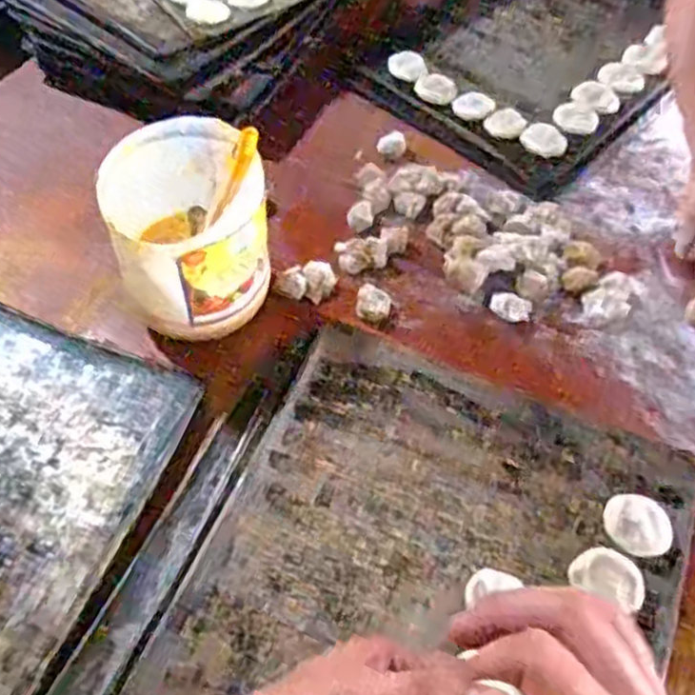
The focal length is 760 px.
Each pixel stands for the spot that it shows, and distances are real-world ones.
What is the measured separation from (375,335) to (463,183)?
0.244 metres

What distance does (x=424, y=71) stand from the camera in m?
0.953

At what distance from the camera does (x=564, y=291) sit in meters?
0.794

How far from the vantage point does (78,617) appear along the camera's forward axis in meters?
0.607

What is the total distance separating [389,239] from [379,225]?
2.5cm

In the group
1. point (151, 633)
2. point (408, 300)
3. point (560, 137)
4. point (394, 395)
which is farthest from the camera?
point (560, 137)

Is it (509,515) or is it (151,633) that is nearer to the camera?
(151,633)

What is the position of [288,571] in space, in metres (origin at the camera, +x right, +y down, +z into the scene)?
(-0.046, 0.172, 0.601)

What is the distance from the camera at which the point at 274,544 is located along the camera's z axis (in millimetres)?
611

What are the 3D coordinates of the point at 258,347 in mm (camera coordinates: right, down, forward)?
(-86, -1, 728)

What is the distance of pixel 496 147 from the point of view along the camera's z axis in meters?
0.912

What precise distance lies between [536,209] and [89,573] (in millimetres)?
580

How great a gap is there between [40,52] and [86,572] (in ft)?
2.378

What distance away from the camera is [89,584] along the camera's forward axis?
0.620m

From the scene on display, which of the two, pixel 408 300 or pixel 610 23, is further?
pixel 610 23

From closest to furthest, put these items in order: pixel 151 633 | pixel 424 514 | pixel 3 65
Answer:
pixel 151 633
pixel 424 514
pixel 3 65

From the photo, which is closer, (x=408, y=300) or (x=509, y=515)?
(x=509, y=515)

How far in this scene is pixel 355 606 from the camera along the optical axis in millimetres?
585

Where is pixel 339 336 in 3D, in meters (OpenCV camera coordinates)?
(-0.008, -0.011, 0.732)

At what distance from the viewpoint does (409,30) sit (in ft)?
3.249

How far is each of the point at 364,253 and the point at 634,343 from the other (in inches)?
10.97

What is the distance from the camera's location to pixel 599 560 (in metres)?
0.590

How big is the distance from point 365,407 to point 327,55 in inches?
19.57
